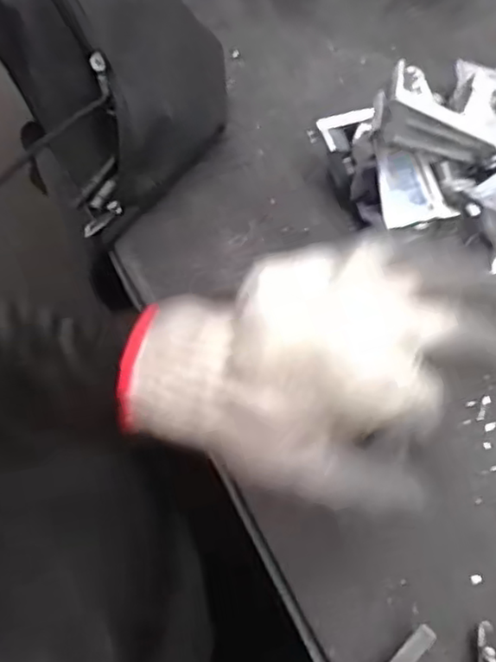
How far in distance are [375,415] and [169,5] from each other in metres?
0.398

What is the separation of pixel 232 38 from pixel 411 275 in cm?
36.4

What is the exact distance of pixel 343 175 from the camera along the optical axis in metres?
0.465

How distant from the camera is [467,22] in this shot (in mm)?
541

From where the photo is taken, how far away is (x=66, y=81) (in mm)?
495

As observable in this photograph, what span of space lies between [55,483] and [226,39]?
0.378 metres

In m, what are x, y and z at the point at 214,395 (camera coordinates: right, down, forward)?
(-0.012, 0.026, 0.282)

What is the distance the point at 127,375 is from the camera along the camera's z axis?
0.294 meters

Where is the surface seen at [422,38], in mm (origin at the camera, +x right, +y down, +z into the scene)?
(150, -252, 540)

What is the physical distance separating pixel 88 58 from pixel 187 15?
94mm

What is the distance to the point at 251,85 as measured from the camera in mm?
537

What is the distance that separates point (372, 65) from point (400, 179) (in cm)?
15.8

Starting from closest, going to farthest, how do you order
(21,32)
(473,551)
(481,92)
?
(473,551) → (481,92) → (21,32)

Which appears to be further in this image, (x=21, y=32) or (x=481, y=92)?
(x=21, y=32)

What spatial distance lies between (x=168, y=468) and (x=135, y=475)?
2.4 centimetres

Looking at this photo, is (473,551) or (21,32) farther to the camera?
(21,32)

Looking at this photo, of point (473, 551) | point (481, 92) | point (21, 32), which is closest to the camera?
point (473, 551)

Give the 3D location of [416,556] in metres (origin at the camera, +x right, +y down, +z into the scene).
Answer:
(0.093, 0.122, 0.361)

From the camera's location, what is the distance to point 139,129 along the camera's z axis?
18.56 inches

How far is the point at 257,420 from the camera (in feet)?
0.912

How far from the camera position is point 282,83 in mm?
536

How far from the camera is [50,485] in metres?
0.490
